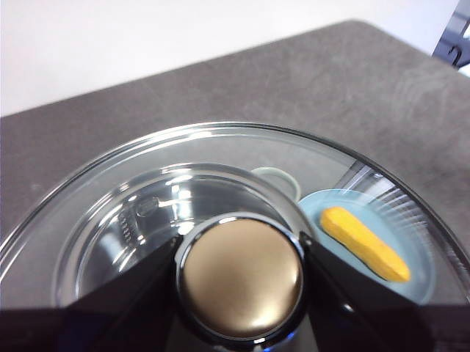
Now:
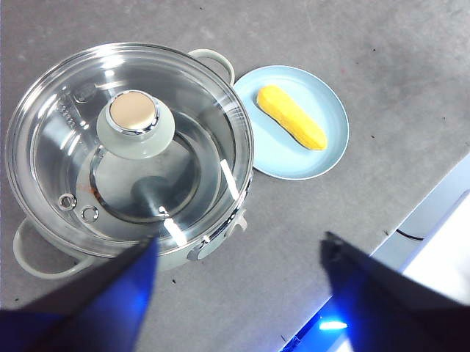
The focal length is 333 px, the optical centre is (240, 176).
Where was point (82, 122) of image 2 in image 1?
[139, 237]
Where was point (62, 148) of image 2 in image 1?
[114, 263]
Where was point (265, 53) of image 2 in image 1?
[325, 178]
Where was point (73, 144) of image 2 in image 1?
[125, 259]
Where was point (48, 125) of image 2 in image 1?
[106, 235]
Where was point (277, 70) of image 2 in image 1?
[341, 193]
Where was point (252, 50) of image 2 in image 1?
[312, 175]
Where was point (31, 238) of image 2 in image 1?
out of view
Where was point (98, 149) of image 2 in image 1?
hidden
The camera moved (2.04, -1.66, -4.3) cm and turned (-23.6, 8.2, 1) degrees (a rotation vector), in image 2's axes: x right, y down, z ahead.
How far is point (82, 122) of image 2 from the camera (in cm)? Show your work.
Match in image 1: (139, 237)
Lens distortion: small
Corrected for the turn = (139, 237) rotated by (23.6, -8.2, -1) degrees = (82, 99)
Shift in y = 99 - 122 = -23 px
Pixels from centre = 99 - 176 = -77 px
Depth = (focal length × move down - pixels from centre × move ahead) / shift = (333 × (-1.66) - (-77) × (-4.3)) / (-23) = (-552.78 - 331.1) / (-23) = -883.88 / (-23) = 38.4 cm
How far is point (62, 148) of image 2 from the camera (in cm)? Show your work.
Match in image 1: (114, 263)
Lens distortion: small
Corrected for the turn = (114, 263) rotated by (23.6, -8.2, -1) degrees = (60, 127)
Shift in y = 127 - 148 = -21 px
Pixels from centre = 127 - 176 = -49 px
Depth = (focal length × move down - pixels from centre × move ahead) / shift = (333 × (-1.66) - (-49) × (-4.3)) / (-21) = (-552.78 - 210.7) / (-21) = -763.48 / (-21) = 36.4 cm
